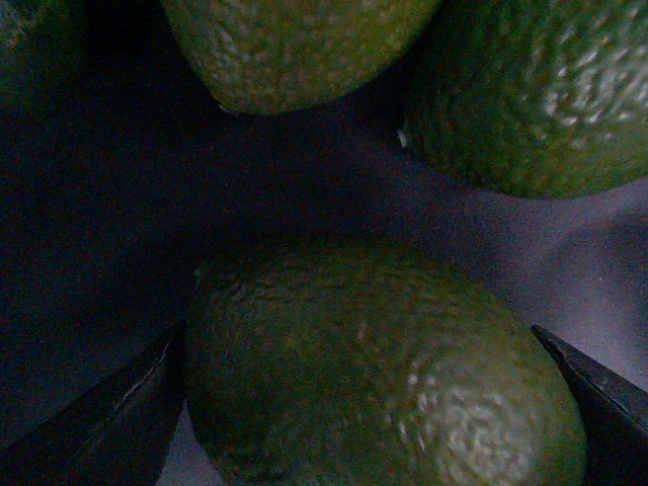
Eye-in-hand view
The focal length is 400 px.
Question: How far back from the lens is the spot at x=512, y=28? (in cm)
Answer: 6.5

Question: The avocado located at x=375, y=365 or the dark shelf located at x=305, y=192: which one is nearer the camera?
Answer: avocado

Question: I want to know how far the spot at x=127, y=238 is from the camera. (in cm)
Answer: 11.8

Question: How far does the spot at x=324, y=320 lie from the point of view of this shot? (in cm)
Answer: 6.7

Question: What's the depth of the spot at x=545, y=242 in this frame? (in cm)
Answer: 10.9

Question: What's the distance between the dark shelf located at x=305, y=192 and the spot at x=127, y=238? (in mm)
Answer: 54

